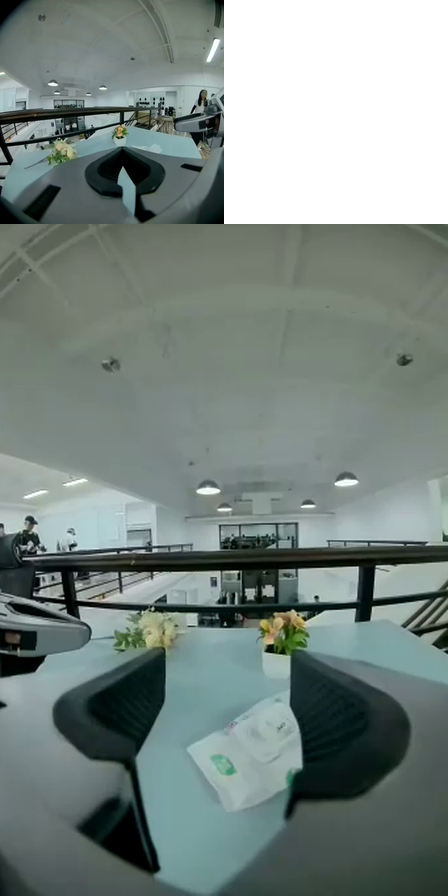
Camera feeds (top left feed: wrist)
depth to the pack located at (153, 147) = 0.29 m
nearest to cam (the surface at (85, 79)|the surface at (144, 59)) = the surface at (144, 59)
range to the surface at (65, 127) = 5.64 m
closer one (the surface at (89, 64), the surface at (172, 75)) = the surface at (172, 75)
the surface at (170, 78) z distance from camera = 2.28 m
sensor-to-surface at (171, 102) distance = 3.72 m
